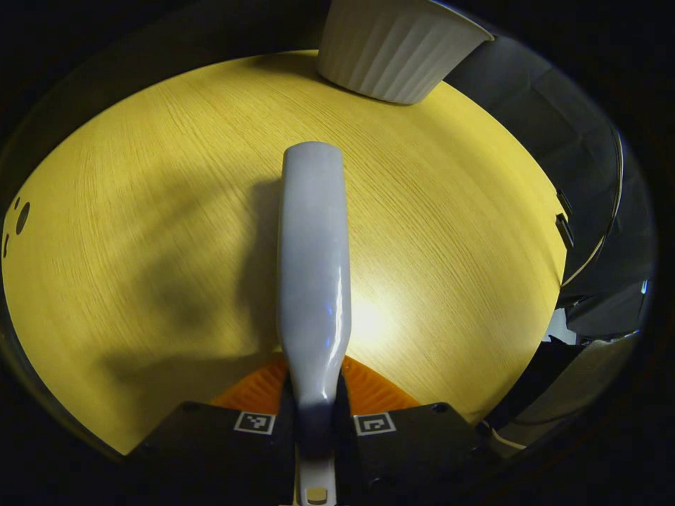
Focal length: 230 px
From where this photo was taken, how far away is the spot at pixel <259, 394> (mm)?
80 mm
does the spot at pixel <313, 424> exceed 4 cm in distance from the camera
yes
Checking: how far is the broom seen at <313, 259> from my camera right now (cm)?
9 cm
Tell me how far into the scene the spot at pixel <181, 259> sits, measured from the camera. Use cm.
12 cm
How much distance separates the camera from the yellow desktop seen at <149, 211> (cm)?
12 cm
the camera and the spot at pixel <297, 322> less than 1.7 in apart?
no
